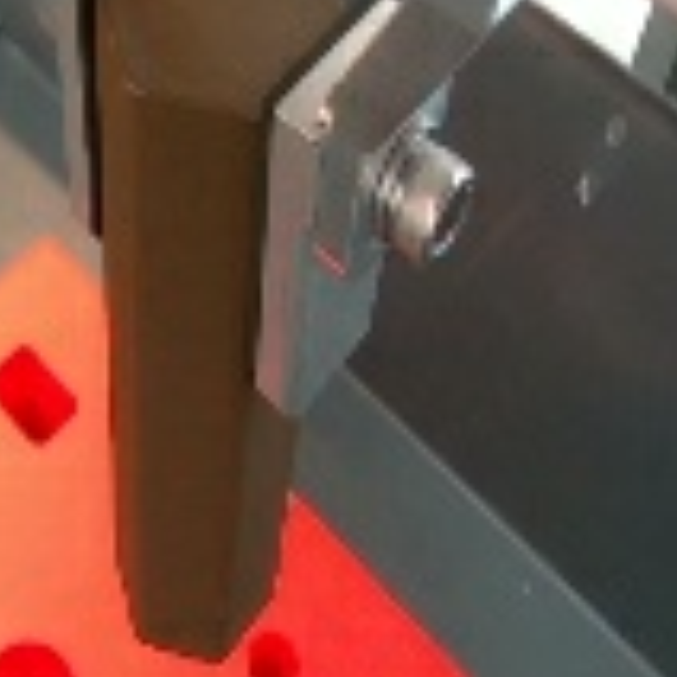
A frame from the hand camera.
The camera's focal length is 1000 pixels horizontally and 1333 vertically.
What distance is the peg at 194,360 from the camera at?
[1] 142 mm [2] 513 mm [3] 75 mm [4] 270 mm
1
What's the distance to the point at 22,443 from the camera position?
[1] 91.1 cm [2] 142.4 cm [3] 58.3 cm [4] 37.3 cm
4
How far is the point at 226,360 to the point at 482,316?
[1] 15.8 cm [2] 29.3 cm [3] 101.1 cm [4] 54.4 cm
2
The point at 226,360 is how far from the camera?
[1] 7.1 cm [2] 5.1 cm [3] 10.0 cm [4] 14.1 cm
4
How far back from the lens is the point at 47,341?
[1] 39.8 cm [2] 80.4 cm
1
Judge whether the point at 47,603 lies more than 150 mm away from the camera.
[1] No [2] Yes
2
